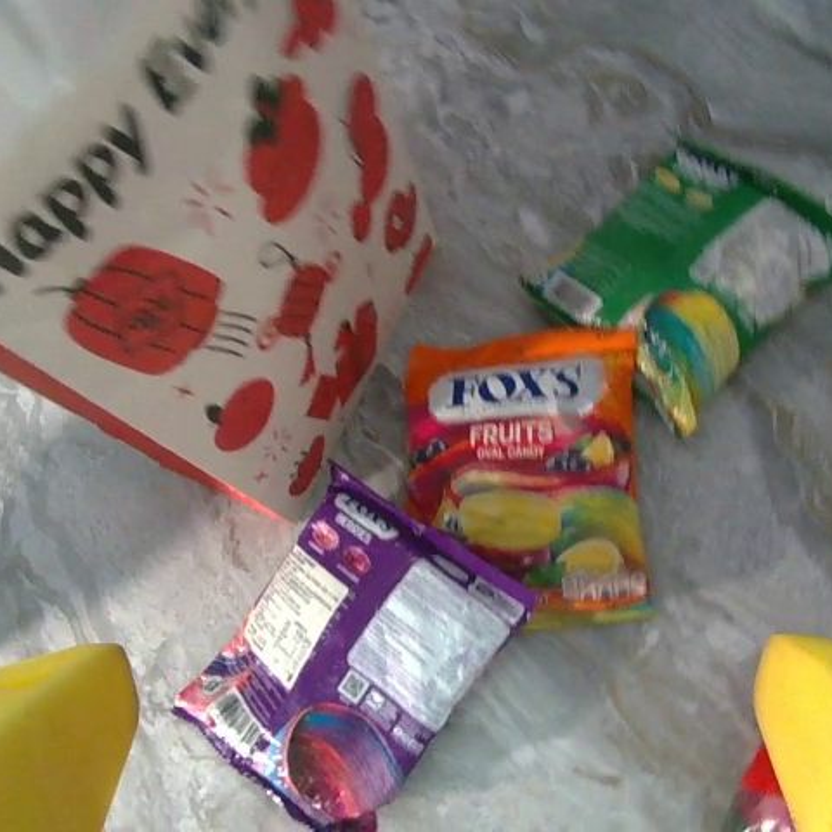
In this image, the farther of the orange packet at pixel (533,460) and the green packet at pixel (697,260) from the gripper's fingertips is the green packet.
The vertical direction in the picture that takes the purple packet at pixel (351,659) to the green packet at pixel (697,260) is up.
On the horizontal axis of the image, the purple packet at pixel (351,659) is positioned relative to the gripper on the left.
